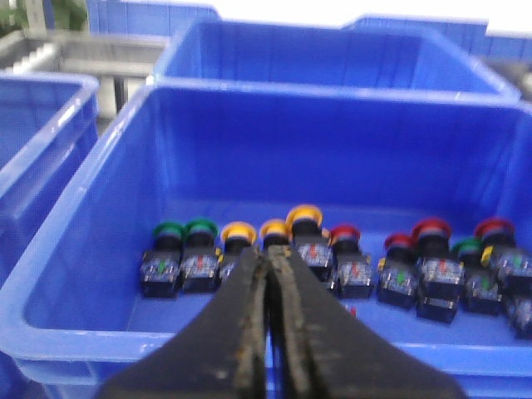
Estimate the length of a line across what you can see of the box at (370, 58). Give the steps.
Actual span ≈ 43.9 cm
Edges: (170, 44), (485, 67)
Span in pixels = √((485 - 170)² + (67 - 44)²) = 316 px
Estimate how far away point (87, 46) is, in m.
1.048
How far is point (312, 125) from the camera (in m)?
0.467
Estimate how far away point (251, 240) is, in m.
0.443
